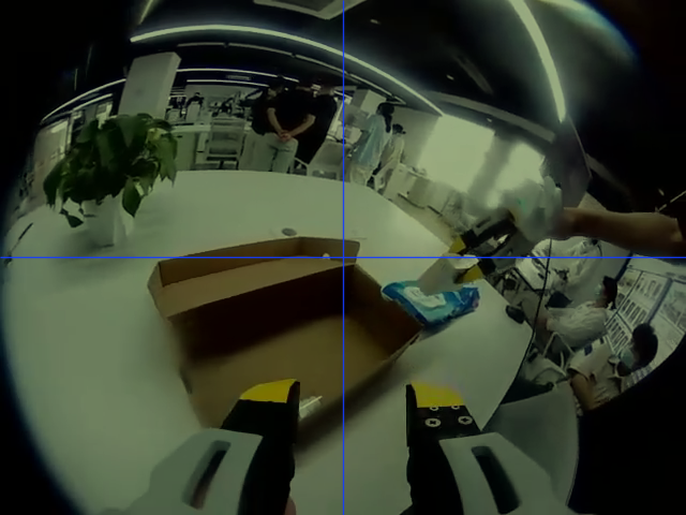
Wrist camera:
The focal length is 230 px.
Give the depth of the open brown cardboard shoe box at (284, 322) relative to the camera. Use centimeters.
about 32.3 centimeters
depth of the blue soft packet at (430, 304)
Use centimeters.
about 43.9 centimeters
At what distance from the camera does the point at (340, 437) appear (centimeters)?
about 22.4 centimeters
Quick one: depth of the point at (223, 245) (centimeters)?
about 42.3 centimeters
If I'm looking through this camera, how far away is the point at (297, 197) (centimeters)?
about 75.4 centimeters
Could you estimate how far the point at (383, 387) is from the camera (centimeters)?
about 30.2 centimeters
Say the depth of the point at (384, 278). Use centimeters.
about 53.4 centimeters
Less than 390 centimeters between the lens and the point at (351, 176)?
yes
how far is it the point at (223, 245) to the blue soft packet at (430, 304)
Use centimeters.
about 45.2 centimeters
